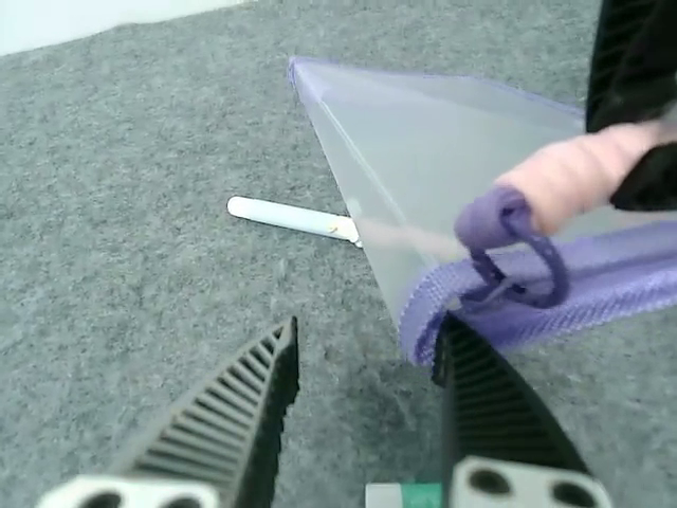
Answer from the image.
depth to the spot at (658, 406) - 18.8cm
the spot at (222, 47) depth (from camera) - 35.9cm
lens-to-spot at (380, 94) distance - 30.0cm
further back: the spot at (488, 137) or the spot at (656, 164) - the spot at (488, 137)
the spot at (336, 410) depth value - 19.9cm
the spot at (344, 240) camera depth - 24.8cm
